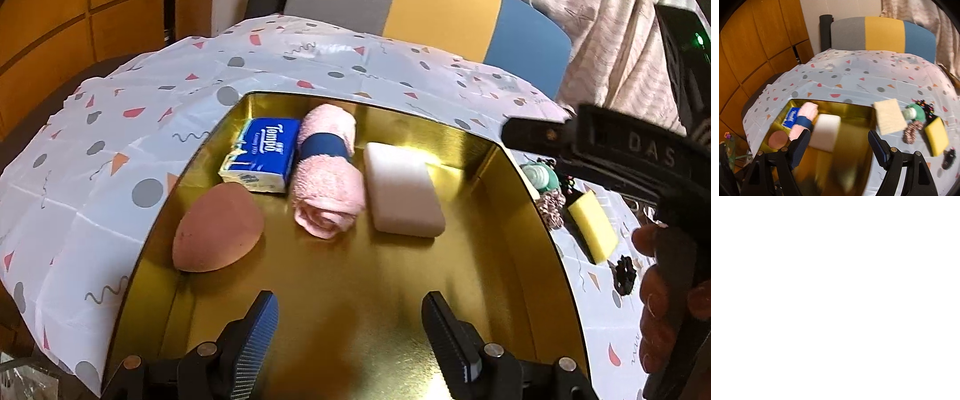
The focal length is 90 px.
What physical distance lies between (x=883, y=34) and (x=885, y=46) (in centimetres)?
12.1

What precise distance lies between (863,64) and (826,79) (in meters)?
0.239

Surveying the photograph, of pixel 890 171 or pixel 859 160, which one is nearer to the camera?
pixel 890 171

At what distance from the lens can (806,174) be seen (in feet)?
0.549

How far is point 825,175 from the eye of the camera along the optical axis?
0.163m

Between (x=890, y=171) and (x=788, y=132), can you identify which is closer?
(x=890, y=171)

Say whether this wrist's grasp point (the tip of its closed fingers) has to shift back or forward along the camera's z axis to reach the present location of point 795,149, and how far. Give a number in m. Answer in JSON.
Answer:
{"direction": "back", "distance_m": 0.057}

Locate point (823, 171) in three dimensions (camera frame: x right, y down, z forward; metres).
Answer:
(-0.034, 0.150, 0.172)

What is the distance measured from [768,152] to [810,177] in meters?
0.156

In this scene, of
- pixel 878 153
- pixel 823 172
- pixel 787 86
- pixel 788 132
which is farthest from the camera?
pixel 787 86

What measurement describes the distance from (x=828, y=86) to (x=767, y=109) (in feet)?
1.098

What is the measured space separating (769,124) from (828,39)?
1050 mm

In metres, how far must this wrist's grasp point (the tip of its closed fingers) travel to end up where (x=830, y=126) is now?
0.099

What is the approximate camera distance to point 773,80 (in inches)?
24.61

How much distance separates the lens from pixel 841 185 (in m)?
0.144

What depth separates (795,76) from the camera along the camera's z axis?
20.16 inches

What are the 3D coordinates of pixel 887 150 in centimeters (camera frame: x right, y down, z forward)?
(4.5, 4.1, 7.0)

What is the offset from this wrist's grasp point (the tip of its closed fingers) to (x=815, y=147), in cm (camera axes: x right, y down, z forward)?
(-5.6, 6.1, 6.8)

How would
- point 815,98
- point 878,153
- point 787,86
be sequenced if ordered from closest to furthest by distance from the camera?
point 878,153, point 815,98, point 787,86

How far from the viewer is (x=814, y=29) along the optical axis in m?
0.988

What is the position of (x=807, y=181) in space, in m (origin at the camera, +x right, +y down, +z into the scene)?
(-0.074, 0.179, 0.153)

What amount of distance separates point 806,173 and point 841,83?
1.118 feet

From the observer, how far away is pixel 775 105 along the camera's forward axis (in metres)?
0.369

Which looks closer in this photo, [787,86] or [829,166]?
[829,166]

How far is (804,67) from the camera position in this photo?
0.559 m

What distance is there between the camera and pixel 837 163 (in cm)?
18.1

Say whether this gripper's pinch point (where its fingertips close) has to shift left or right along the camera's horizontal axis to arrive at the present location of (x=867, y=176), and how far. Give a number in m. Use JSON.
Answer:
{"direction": "right", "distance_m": 0.049}
